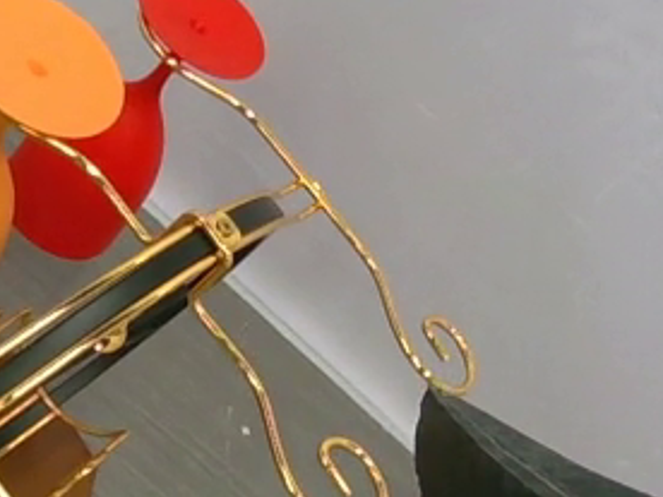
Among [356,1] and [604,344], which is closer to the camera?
[356,1]

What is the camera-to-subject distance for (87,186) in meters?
0.517

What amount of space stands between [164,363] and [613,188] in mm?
330

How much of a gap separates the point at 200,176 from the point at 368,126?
0.490 feet

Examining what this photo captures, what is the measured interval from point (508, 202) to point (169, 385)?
0.895 feet

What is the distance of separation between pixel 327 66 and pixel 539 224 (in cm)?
18.5

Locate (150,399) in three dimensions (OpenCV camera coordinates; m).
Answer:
(-0.129, 0.108, 0.660)

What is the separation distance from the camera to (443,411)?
141mm

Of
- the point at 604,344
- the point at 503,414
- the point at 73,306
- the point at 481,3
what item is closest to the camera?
the point at 73,306

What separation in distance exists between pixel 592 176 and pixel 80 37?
1.279 ft

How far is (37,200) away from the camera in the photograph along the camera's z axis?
1.738 feet

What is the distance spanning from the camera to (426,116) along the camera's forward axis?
678mm

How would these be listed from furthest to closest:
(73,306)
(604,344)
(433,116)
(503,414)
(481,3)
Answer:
(503,414) → (604,344) → (433,116) → (481,3) → (73,306)

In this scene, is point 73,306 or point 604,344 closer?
point 73,306

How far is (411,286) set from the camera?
0.756m

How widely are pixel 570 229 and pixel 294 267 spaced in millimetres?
215

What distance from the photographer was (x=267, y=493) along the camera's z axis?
686 millimetres

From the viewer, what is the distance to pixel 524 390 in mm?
775

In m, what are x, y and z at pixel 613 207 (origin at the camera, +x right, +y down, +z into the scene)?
(0.185, -0.026, 0.672)

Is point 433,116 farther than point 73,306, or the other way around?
point 433,116

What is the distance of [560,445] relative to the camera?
795 mm

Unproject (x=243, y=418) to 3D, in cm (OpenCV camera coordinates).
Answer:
(-6.6, 12.9, 70.8)

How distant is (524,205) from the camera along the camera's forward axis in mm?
690
